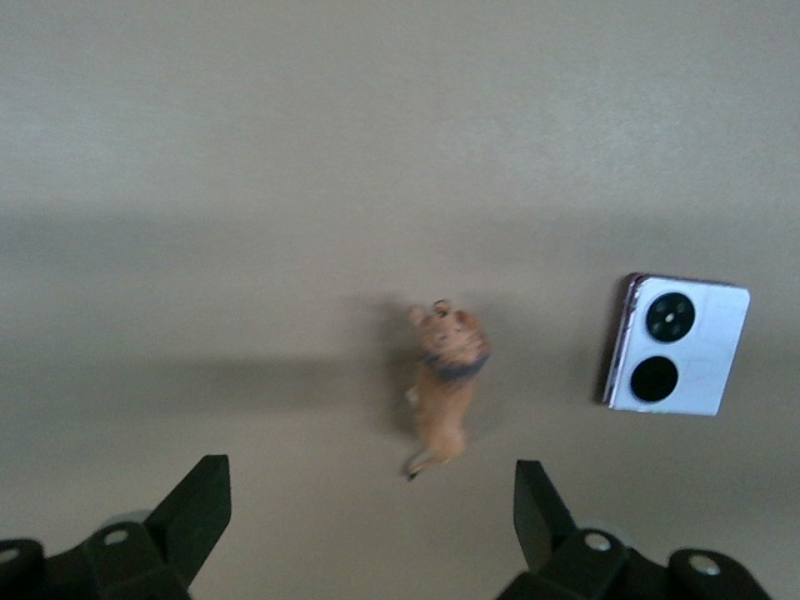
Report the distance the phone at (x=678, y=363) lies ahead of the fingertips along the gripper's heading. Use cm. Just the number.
13.5

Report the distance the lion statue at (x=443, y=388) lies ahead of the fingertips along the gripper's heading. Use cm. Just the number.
7.8

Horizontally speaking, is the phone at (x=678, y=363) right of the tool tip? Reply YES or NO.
YES

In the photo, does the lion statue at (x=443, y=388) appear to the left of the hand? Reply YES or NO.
NO

